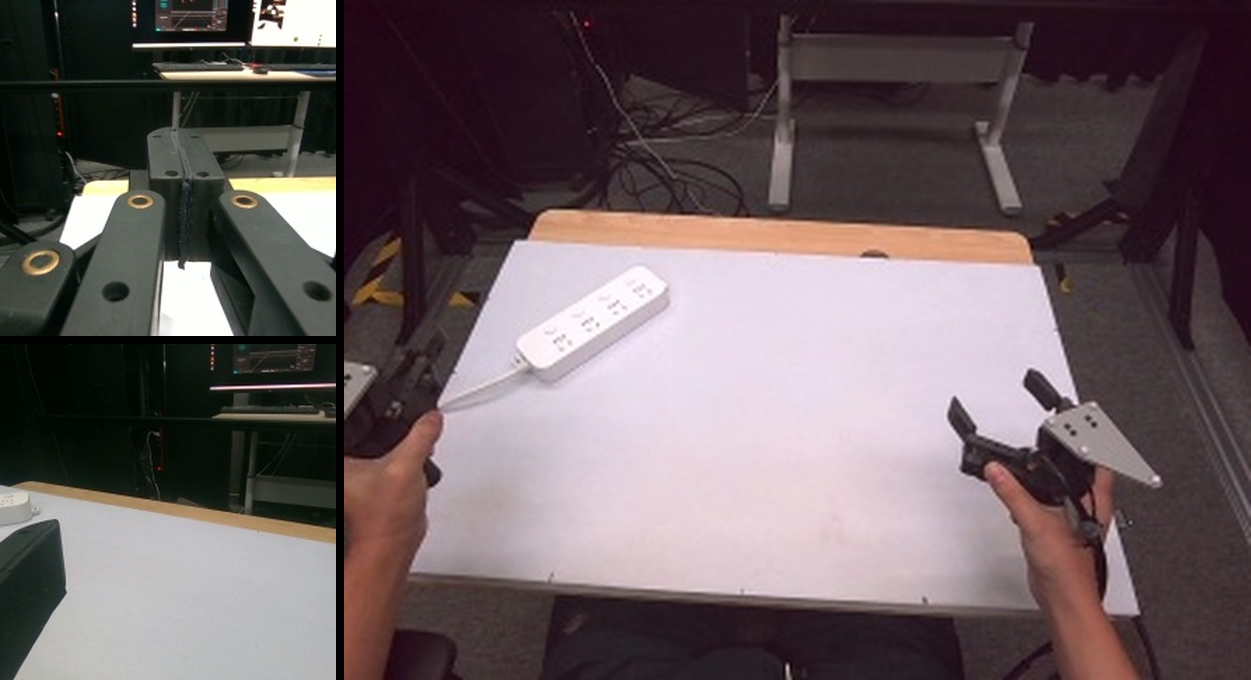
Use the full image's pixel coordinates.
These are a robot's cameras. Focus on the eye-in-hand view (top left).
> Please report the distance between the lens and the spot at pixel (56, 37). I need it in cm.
I'd say 186.9 centimeters.
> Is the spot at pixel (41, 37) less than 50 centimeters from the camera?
no
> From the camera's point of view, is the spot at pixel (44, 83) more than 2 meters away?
no
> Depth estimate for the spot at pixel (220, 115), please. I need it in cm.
That's 233.2 centimeters.
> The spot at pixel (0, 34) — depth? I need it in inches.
Somewhere near 48.6 inches.
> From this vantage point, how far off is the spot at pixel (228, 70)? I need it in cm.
155.7 centimeters, roughly.
